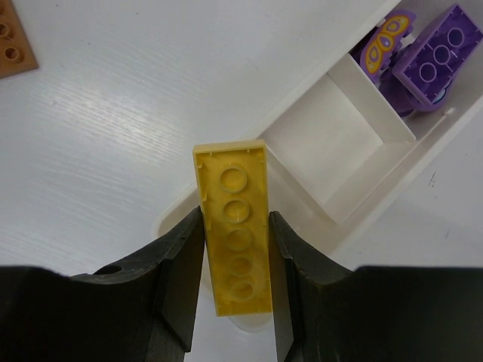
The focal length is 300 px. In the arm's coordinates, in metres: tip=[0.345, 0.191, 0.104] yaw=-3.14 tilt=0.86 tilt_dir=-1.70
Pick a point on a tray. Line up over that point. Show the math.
Tray: pixel (324, 143)
Where the gripper would land: (236, 216)
Error right in the picture ~ 0.082 m
Error up in the picture ~ 0.046 m
Picture right, in the arm's axes = (cos(yaw), sin(yaw)) = (cos(-3.14), sin(-3.14)) = (-1.000, -0.002)
Picture up, in the arm's axes = (-sin(yaw), cos(yaw)) = (0.002, -1.000)
Move = error right * picture right + error up * picture up = 0.082 * (-1.000, -0.002) + 0.046 * (0.002, -1.000) = (-0.082, -0.046) m
Target = tip + move = (0.345, 0.191) + (-0.082, -0.046) = (0.263, 0.145) m
Distance to move = sqrt((-0.082)**2 + (-0.046)**2) = 0.094 m
Lined up already (within 0.02 m)? 0.094 >= 0.02, so no
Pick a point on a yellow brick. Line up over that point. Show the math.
Yellow brick: pixel (232, 188)
Where the gripper would land: (236, 216)
Error right in the picture ~ -0.003 m
Error up in the picture ~ 0.015 m
Picture right, in the arm's axes = (cos(yaw), sin(yaw)) = (cos(-3.14), sin(-3.14)) = (-1.000, -0.002)
Picture up, in the arm's axes = (-sin(yaw), cos(yaw)) = (0.002, -1.000)
Move = error right * picture right + error up * picture up = -0.003 * (-1.000, -0.002) + 0.015 * (0.002, -1.000) = (0.003, -0.015) m
Target = tip + move = (0.345, 0.191) + (0.003, -0.015) = (0.348, 0.176) m
Distance to move = sqrt(0.003**2 + (-0.015)**2) = 0.015 m
Lined up already (within 0.02 m)? 0.015 < 0.02, so yes
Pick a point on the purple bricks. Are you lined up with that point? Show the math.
Purple bricks: pixel (434, 64)
Where the gripper would land: (236, 216)
Error right in the picture ~ 0.135 m
Error up in the picture ~ 0.095 m
Picture right, in the arm's axes = (cos(yaw), sin(yaw)) = (cos(-3.14), sin(-3.14)) = (-1.000, -0.002)
Picture up, in the arm's axes = (-sin(yaw), cos(yaw)) = (0.002, -1.000)
Move = error right * picture right + error up * picture up = 0.135 * (-1.000, -0.002) + 0.095 * (0.002, -1.000) = (-0.135, -0.095) m
Target = tip + move = (0.345, 0.191) + (-0.135, -0.095) = (0.210, 0.096) m
Distance to move = sqrt((-0.135)**2 + (-0.095)**2) = 0.165 m
Lined up (within 0.02 m)? 0.165 >= 0.02, so no
